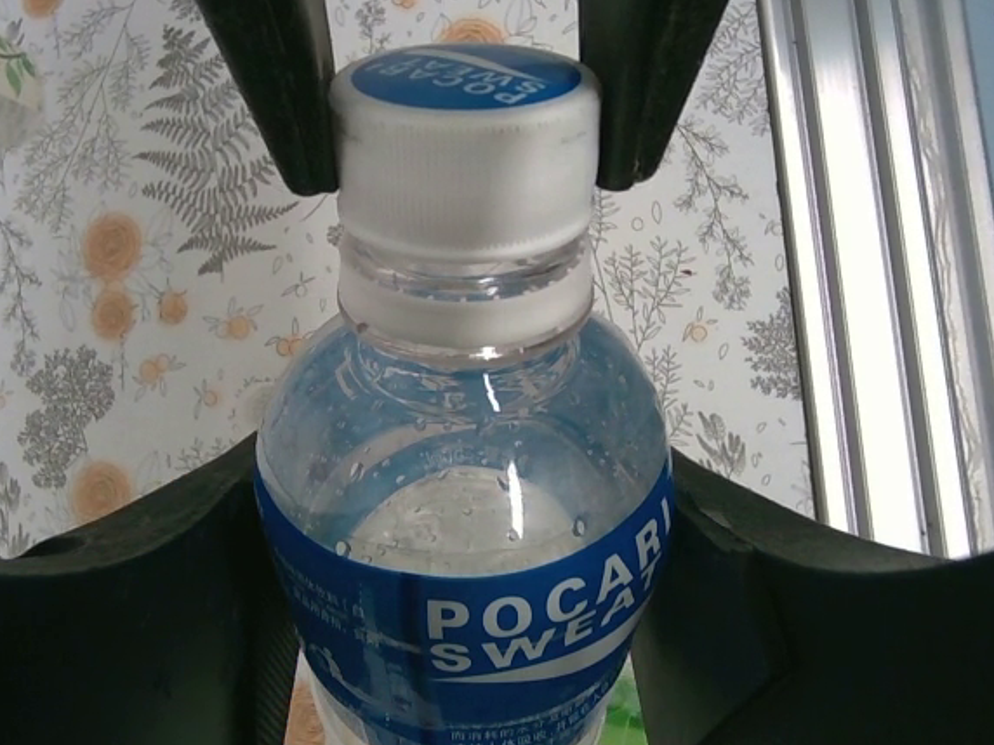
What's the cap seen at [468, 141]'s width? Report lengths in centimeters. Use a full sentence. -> The real width of the cap seen at [468, 141] is roughly 2.7 centimeters.
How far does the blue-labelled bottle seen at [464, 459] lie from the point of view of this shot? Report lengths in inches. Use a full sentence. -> In camera coordinates, the blue-labelled bottle seen at [464, 459] has a depth of 3.1 inches.
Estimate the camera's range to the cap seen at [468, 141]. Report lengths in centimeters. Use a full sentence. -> In camera coordinates, the cap seen at [468, 141] has a depth of 6.2 centimeters.
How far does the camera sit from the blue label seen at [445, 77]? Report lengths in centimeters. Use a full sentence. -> The depth of the blue label seen at [445, 77] is 6.9 centimeters.
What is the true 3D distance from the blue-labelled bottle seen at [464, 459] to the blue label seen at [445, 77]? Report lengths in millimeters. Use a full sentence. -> The distance from the blue-labelled bottle seen at [464, 459] to the blue label seen at [445, 77] is 42 millimeters.
